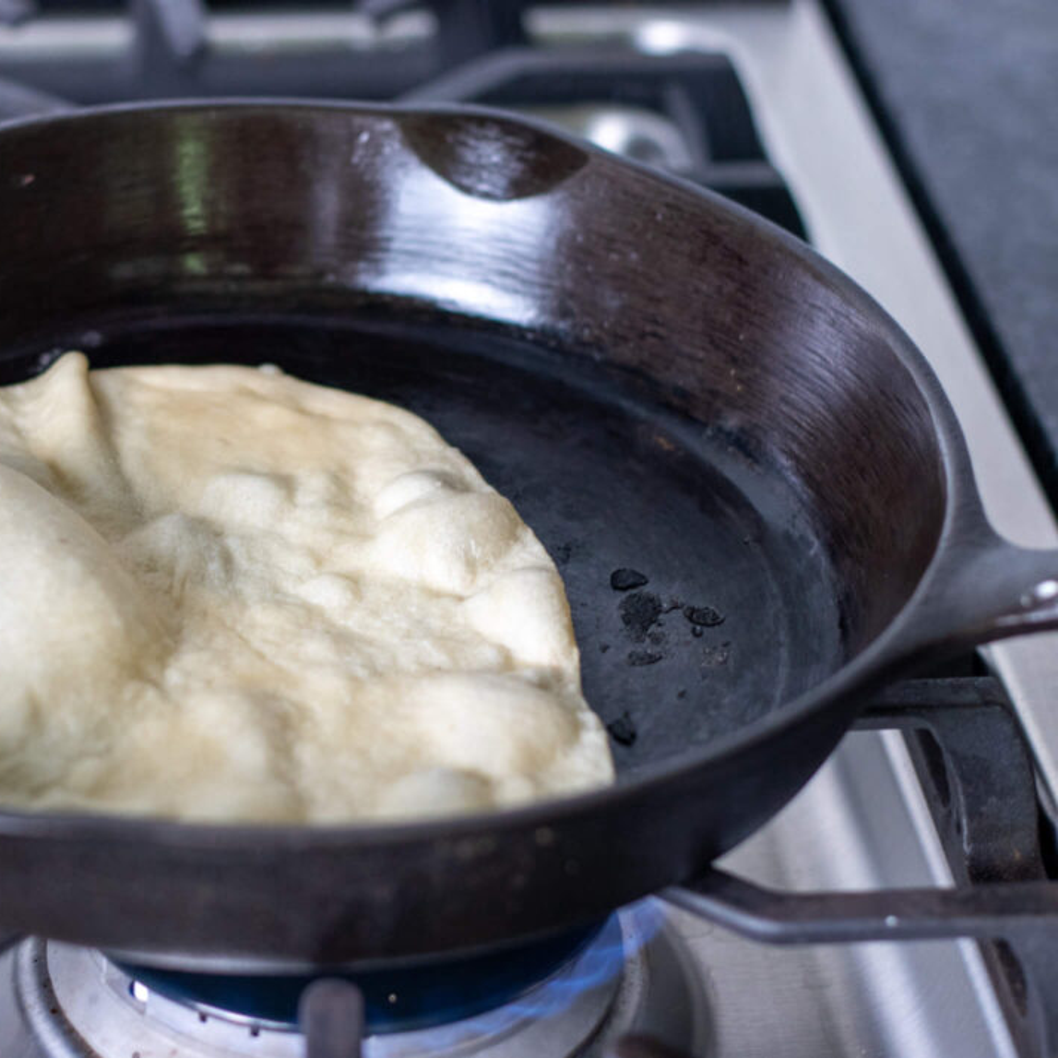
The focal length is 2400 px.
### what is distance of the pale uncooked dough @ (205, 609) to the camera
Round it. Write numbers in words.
twenty inches

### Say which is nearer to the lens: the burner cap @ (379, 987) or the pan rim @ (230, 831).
the pan rim

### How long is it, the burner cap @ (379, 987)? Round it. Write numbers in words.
four inches

